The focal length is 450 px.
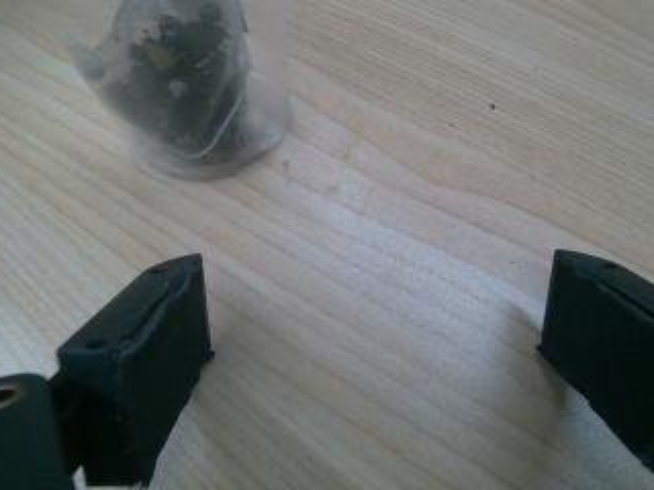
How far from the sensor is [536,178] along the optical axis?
0.408 feet

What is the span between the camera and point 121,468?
61mm

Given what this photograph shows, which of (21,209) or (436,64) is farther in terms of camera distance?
(436,64)

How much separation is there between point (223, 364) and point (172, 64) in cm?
6.7

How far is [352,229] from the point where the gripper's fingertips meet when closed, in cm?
1.3

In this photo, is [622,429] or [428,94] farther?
[428,94]

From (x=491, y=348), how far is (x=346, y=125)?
7.6 centimetres

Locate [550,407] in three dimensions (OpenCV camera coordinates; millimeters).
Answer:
(49, 35, 95)

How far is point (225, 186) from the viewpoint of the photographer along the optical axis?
0.126m

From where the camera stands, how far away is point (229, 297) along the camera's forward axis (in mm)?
110

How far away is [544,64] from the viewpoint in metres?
0.147

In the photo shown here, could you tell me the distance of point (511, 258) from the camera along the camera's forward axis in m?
0.113

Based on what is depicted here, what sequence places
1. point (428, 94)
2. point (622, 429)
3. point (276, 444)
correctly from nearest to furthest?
point (622, 429)
point (276, 444)
point (428, 94)

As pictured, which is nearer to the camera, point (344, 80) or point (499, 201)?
point (499, 201)

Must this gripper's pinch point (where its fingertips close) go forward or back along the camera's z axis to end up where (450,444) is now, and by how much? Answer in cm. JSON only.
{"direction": "back", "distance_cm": 2.0}

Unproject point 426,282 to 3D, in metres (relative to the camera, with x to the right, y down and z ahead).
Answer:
(0.025, 0.009, 0.110)

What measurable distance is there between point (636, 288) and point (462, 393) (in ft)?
0.140

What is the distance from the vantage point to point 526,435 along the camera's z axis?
0.092 meters

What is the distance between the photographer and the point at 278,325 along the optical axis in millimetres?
106

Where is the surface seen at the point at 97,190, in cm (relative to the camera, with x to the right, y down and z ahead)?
(-6.4, -1.5, 12.6)

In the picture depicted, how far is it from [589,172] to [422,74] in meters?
0.060

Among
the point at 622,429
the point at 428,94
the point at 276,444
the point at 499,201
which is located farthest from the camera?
the point at 428,94

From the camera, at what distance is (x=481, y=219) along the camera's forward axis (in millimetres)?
118

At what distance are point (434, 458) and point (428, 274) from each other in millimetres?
42

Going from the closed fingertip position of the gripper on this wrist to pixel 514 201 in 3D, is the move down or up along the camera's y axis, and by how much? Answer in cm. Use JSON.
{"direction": "up", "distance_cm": 1.9}

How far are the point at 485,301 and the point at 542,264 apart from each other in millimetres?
19

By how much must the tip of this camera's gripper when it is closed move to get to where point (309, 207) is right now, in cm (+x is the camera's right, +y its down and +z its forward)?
(-1.6, -1.7, 1.0)
